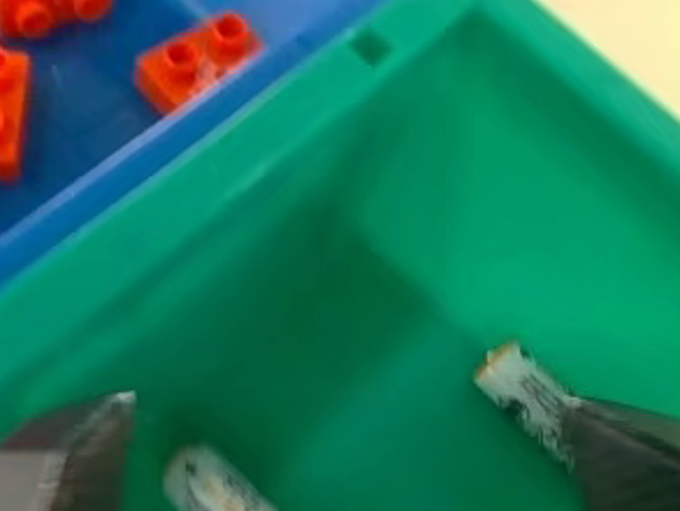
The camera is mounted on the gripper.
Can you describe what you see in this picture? I see my gripper's worn, whitish fingertips over an empty-looking green bin, next to a blue bin holding some orange-red toy bricks.
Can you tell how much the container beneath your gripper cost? No, I can't tell its price.
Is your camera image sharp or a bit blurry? A bit blurry.
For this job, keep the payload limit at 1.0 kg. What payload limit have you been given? My payload limit is 1.0 kg.
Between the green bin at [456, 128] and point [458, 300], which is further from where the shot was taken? Point [458, 300].
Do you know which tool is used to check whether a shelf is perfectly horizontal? A spirit level.
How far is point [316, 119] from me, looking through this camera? 14.8 cm.
